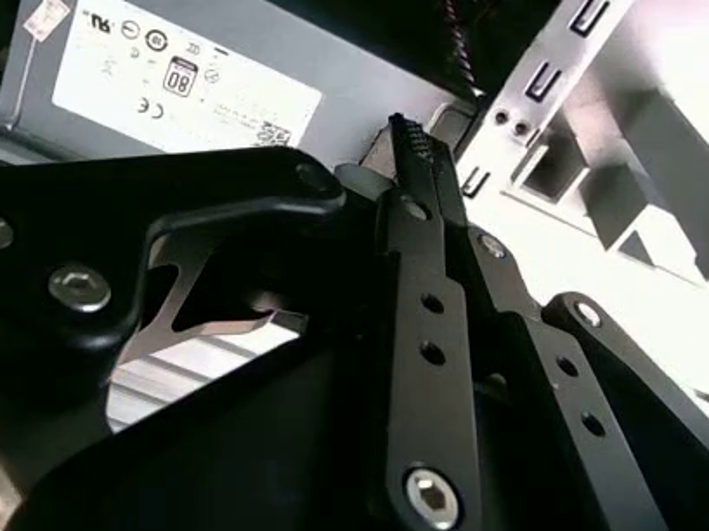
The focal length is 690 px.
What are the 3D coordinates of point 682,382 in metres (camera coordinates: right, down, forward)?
(0.235, 0.083, 0.497)

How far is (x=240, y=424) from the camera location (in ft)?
0.25

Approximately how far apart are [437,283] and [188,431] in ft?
0.15

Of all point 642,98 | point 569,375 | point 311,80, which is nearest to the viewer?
point 569,375

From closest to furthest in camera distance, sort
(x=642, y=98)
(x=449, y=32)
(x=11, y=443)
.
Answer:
(x=11, y=443), (x=449, y=32), (x=642, y=98)

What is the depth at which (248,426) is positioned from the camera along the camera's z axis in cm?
7.6

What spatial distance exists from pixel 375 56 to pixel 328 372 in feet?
0.46

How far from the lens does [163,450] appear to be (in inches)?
2.70

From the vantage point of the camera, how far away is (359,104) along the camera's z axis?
212 mm

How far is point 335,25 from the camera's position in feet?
0.67

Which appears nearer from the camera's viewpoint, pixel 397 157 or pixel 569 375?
pixel 569 375

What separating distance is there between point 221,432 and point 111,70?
0.554ft

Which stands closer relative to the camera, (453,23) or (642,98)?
(453,23)

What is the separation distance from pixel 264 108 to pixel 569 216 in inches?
10.07

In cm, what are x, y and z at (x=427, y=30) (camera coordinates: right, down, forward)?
(2.8, -8.9, 25.5)

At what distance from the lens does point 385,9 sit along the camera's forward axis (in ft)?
0.82

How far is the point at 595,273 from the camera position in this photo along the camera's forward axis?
44.2 centimetres

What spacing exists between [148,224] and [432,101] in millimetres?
140

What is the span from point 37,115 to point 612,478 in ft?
0.68

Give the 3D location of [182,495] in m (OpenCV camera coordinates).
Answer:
(-0.016, 0.021, 0.065)

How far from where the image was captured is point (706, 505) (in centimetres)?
9.2

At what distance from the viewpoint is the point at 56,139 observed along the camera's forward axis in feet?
0.74
